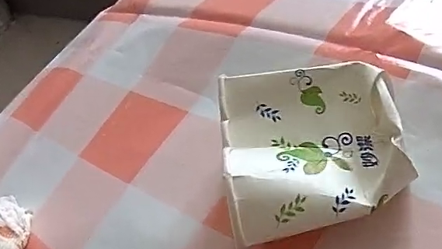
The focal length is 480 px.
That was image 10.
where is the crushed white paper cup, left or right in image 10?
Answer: Right.
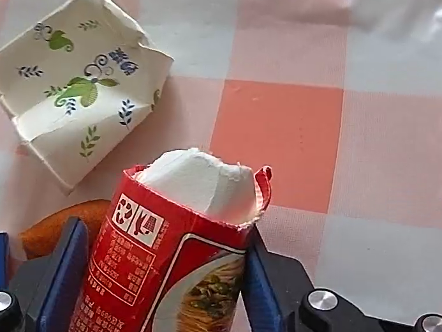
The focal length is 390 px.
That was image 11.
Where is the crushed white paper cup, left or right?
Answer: Left.
